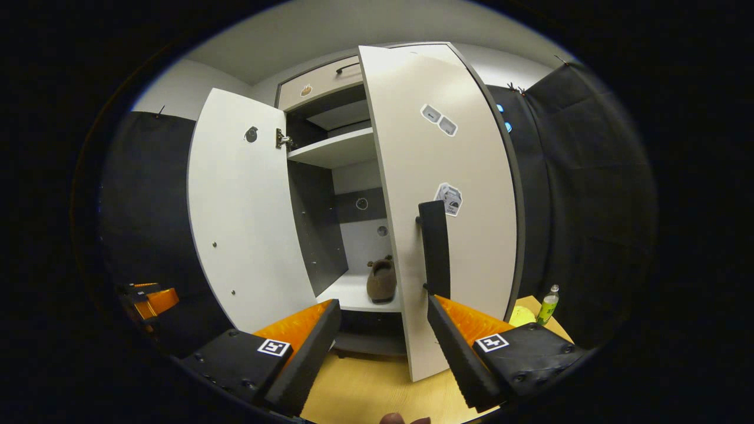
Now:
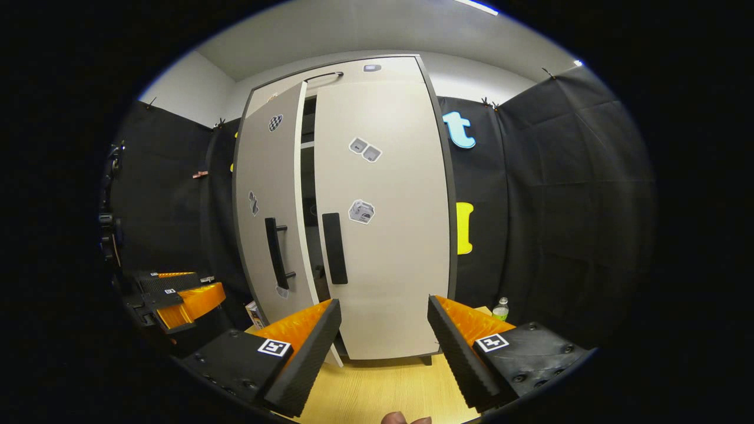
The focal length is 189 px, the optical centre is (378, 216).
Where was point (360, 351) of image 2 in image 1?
[420, 350]
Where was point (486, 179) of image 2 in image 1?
[527, 164]
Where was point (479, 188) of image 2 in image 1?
[524, 172]
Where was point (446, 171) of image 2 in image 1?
[507, 152]
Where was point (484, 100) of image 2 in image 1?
[510, 85]
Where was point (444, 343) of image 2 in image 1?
on the gripper
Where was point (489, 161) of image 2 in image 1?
[526, 145]
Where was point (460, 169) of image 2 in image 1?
hidden
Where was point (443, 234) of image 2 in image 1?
[512, 218]
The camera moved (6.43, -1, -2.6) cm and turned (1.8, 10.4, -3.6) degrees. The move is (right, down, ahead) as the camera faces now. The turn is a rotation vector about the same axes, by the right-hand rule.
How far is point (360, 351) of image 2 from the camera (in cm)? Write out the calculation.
Match in image 1: (420, 350)
Lens distortion: too large to triangulate
Depth ~ 38.7 cm
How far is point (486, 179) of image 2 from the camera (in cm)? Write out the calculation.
Match in image 1: (527, 164)
Lens distortion: too large to triangulate
Depth ~ 95.3 cm
